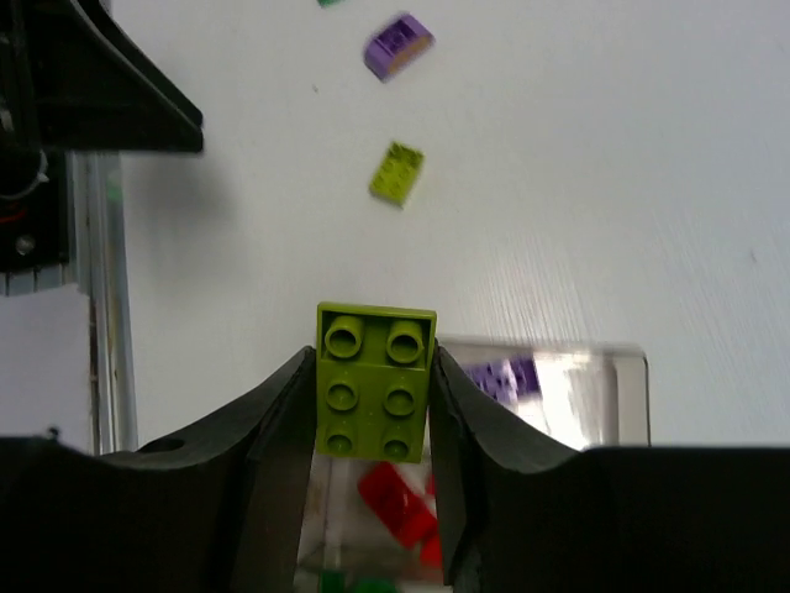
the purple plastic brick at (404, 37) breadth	4 cm
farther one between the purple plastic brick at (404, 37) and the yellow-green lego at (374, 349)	the purple plastic brick
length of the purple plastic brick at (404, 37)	6 cm
